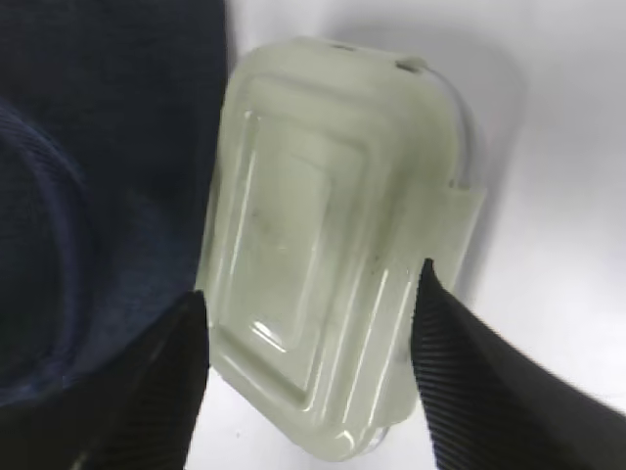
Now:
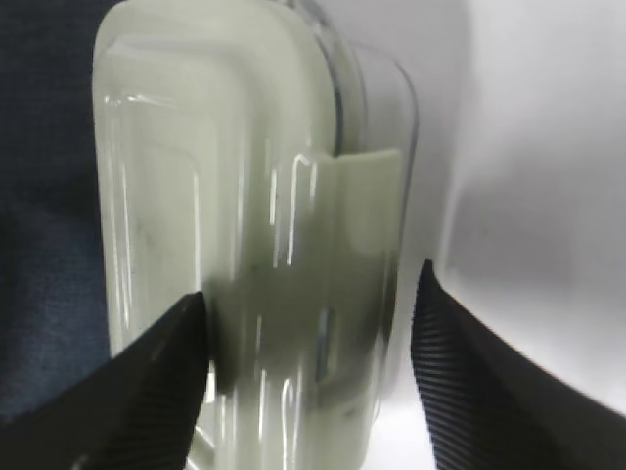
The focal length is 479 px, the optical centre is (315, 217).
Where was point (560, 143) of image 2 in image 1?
[577, 174]
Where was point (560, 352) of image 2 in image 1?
[565, 323]
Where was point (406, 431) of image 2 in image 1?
hidden
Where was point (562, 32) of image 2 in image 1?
[584, 98]
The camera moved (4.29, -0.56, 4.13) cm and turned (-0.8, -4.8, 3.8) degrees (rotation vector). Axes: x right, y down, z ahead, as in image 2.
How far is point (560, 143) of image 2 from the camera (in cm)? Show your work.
Match in image 1: (577, 174)
Lens distortion: small
With the camera's turn undone = (577, 174) rotated by (0.8, 4.8, -3.8) degrees = (628, 145)
Disparity in x = 628 - 560 = 68 px
Pixels from centre = 628 - 315 = 313 px
Depth = (focal length * move right - pixels from centre * move ahead) / disparity = (479 * 4.29 - 313 * 4.13) / 68 = (2054.91 - 1292.69) / 68 = 762.22 / 68 = 11.2 cm
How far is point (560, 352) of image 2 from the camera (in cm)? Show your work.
Match in image 1: (565, 323)
Lens distortion: small
With the camera's turn undone = (565, 323) rotated by (0.8, 4.8, -3.8) degrees = (624, 302)
Disparity in x = 624 - 560 = 64 px
Pixels from centre = 624 - 315 = 309 px
Depth = (focal length * move right - pixels from centre * move ahead) / disparity = (479 * 4.29 - 309 * 4.13) / 64 = (2054.91 - 1276.17) / 64 = 778.74 / 64 = 12.2 cm
